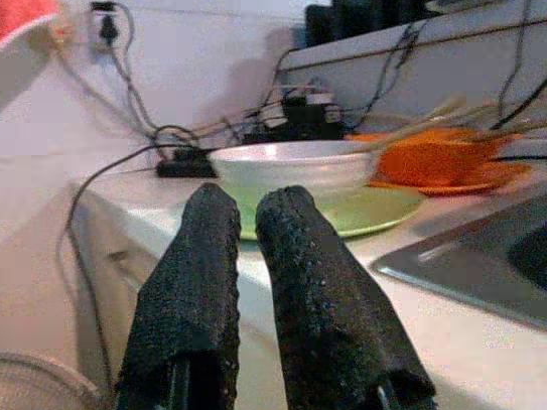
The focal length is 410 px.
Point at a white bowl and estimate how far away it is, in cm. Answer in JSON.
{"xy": [252, 170], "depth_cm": 31.5}
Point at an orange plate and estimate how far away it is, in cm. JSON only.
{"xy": [492, 175], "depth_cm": 44.9}
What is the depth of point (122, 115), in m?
0.817
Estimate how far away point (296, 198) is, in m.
0.094
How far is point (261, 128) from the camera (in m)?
0.850
